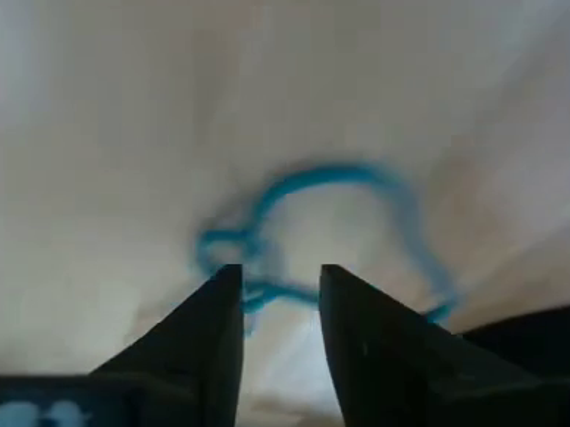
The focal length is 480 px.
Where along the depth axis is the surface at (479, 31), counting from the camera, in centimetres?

Looks like 8.6 centimetres.

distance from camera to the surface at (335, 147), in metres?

Approximately 0.105 metres.

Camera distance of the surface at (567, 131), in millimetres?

107 millimetres or so.

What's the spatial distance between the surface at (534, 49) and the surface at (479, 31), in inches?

Around 0.5 inches, point to point.

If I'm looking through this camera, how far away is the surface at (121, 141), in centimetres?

It's 9.9 centimetres away.

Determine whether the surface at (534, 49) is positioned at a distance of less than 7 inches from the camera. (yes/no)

Yes

